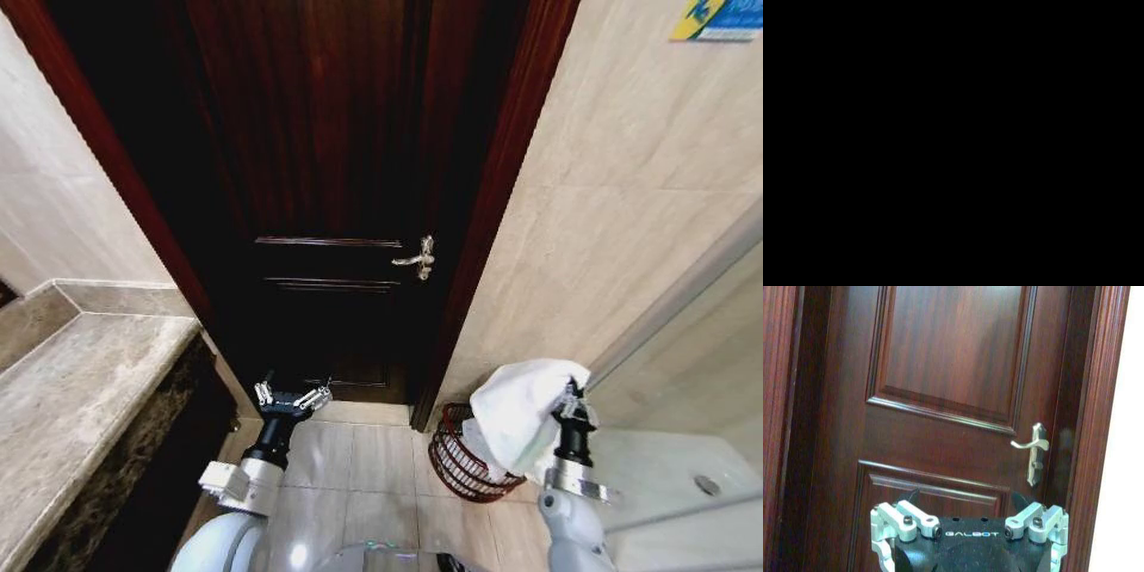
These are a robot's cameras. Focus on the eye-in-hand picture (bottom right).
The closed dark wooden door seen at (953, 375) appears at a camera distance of 56.6 cm.
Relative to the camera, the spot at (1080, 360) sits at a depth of 53.2 cm.
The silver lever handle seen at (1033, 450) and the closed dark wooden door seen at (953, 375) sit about 29.5 cm from each other.
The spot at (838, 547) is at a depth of 55.2 cm.
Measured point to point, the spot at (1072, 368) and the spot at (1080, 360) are 2.6 cm apart.
